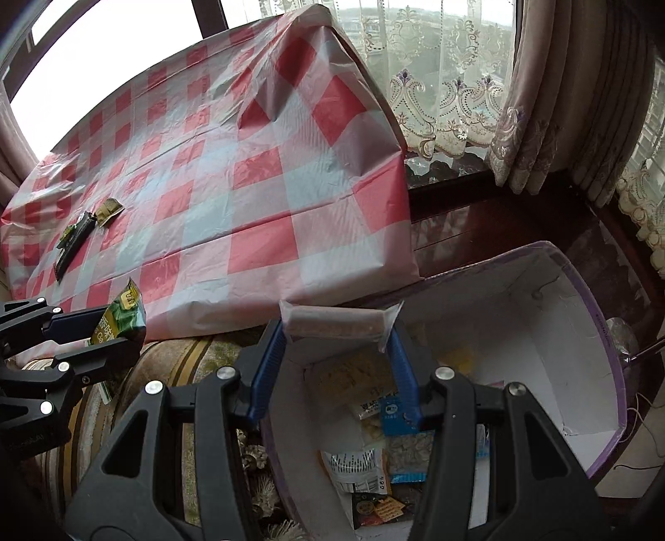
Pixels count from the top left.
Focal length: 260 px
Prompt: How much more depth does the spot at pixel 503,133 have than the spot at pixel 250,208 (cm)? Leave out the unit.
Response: 52.1

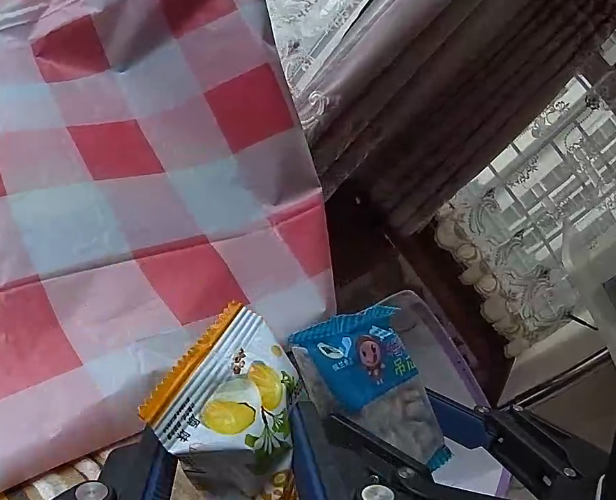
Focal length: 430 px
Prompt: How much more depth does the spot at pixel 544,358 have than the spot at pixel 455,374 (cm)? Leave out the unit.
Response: 108.3

